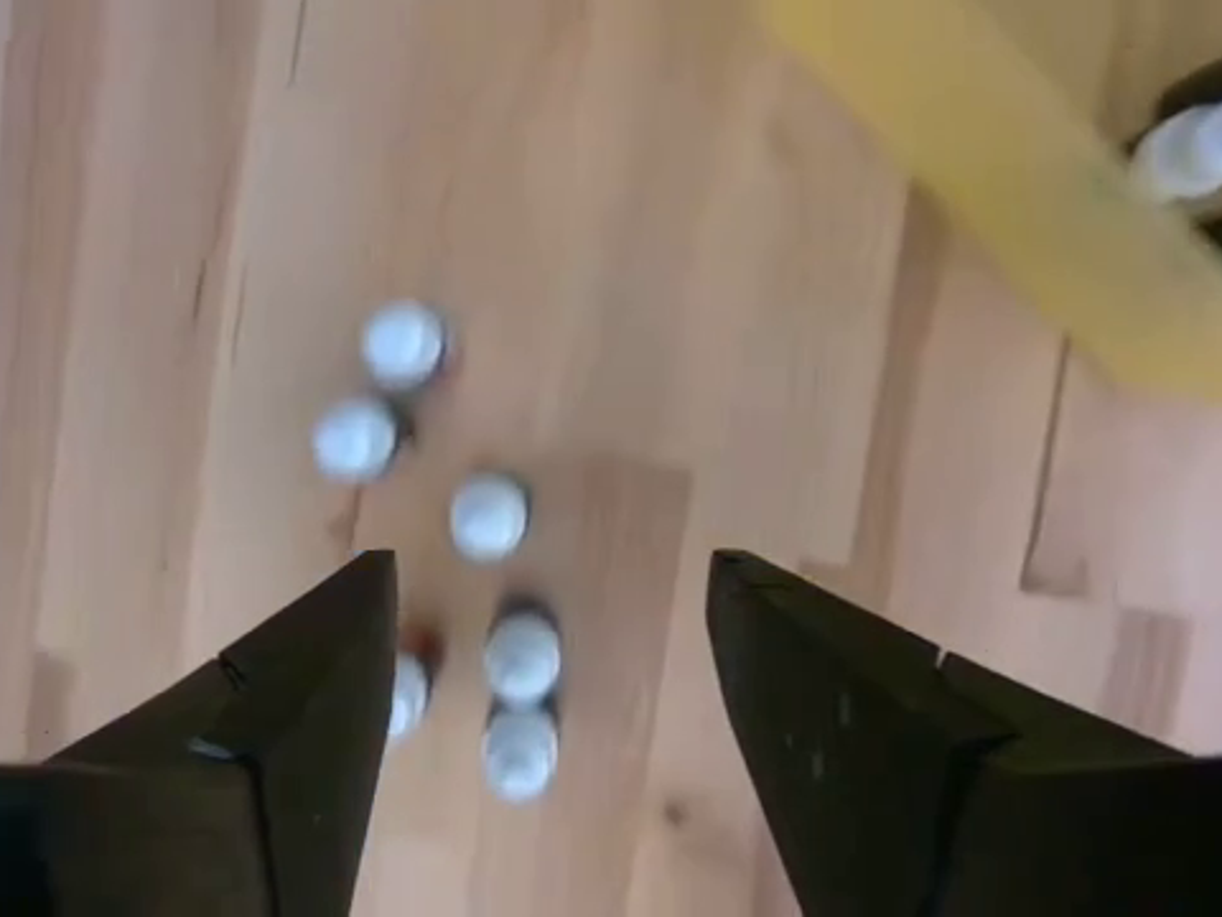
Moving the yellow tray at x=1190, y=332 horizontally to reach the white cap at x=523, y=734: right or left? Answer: left
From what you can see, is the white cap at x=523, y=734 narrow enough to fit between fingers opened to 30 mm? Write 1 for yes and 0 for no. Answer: 1
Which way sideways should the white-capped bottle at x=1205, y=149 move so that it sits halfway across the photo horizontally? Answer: left
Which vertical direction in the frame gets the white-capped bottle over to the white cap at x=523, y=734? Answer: down
